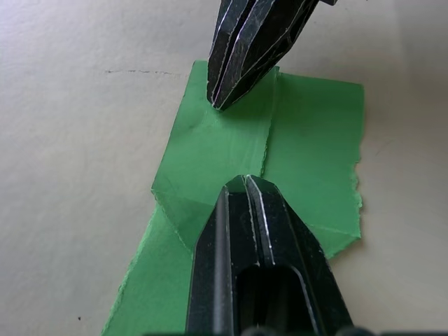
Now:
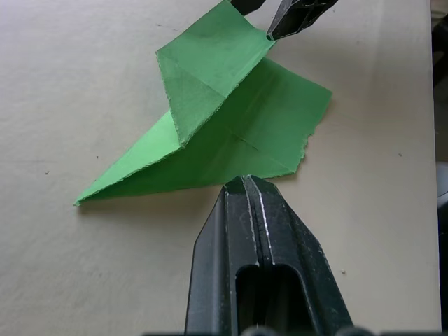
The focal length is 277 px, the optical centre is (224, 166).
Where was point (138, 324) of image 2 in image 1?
out of view
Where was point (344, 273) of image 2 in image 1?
out of view
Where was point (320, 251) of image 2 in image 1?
on the gripper
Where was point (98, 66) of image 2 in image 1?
[39, 156]
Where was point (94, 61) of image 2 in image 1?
[32, 150]
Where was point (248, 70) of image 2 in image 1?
moved
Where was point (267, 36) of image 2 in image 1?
moved
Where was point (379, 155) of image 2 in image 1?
out of view
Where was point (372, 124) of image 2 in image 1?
[435, 114]
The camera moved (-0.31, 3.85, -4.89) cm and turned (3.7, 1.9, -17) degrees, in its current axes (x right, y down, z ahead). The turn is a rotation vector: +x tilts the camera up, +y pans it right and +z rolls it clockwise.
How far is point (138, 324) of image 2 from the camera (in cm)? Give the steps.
Same point in image 1: out of view, so can't triangulate
Estimated depth ~ 9.2 cm
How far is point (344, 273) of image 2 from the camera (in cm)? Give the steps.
Same point in image 1: out of view, so can't triangulate
Estimated depth ~ 11.5 cm
